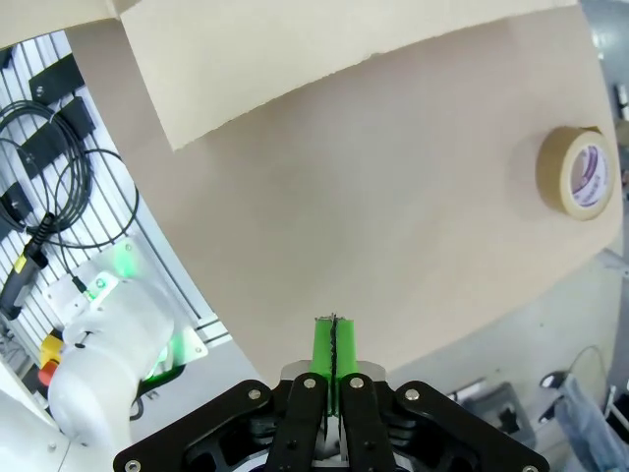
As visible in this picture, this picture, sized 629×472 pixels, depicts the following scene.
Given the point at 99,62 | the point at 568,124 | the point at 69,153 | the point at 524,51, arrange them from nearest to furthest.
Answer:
the point at 99,62
the point at 524,51
the point at 568,124
the point at 69,153

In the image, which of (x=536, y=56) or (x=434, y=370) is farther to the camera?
(x=434, y=370)

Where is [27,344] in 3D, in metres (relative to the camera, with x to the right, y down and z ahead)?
(-0.603, 0.208, 0.548)

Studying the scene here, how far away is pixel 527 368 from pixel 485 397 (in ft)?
0.965

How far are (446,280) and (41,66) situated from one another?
0.671m

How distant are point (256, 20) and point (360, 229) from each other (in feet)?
0.789

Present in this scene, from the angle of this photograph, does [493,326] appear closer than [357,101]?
No

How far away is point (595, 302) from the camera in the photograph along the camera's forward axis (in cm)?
158.0

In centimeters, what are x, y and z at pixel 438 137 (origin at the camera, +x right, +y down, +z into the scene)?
(13.0, -11.3, 34.8)

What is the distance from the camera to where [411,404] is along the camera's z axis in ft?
0.306

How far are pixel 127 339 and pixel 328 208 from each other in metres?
0.315

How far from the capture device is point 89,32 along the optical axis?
270mm

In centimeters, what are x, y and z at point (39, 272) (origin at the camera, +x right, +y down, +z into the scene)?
(-49.0, 5.0, 49.9)

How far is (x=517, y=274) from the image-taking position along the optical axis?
42.0 centimetres

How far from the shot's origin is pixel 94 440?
0.291 metres

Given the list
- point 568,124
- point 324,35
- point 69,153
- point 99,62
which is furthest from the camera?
point 69,153

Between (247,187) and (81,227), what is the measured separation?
337 mm

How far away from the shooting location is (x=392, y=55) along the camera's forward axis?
314 millimetres

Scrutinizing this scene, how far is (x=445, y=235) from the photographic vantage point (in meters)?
0.389

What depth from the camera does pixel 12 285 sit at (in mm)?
462

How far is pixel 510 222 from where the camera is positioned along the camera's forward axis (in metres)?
0.392

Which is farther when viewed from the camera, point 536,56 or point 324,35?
point 536,56

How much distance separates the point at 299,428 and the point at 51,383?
16.36 inches
